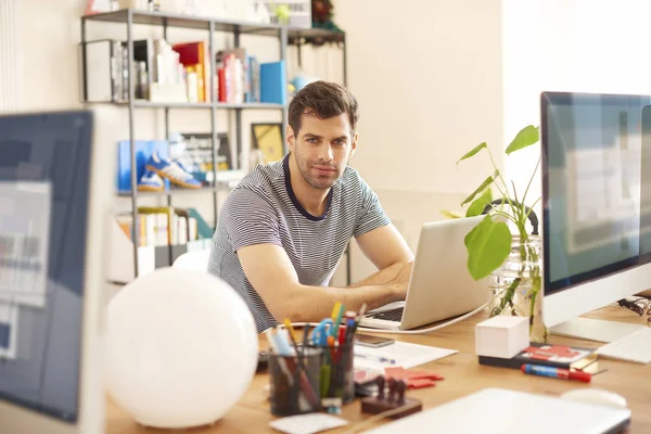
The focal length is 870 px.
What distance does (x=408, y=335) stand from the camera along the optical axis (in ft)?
6.12

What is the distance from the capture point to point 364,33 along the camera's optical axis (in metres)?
4.94

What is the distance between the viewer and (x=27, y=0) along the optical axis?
3982 millimetres

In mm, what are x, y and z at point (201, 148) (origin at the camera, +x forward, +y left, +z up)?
(4602, 655, 363)

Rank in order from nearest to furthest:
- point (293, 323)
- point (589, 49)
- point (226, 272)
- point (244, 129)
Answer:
point (293, 323), point (226, 272), point (589, 49), point (244, 129)

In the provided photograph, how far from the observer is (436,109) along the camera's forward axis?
4617mm

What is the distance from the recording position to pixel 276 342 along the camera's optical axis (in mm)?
1282

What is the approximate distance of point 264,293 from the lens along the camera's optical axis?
7.20 ft

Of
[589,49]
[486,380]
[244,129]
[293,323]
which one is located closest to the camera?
[486,380]

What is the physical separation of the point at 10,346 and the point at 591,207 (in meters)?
1.15

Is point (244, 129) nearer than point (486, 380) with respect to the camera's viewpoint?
No

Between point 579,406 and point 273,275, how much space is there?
1.09m

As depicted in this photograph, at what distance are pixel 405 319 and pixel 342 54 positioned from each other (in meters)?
3.41

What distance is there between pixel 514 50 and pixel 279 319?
261 cm

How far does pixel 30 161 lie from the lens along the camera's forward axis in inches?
36.4

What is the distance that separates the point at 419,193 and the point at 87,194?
3929mm

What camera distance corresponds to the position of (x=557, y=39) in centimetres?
416

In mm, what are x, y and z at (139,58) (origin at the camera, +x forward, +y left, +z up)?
(4141, 883, 755)

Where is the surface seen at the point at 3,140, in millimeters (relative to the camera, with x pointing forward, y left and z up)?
(964, 356, 85)

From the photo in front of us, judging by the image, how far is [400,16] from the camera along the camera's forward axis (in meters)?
4.71

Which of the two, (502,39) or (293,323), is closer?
(293,323)

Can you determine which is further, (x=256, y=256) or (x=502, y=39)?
(x=502, y=39)

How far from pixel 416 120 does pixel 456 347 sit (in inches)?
122
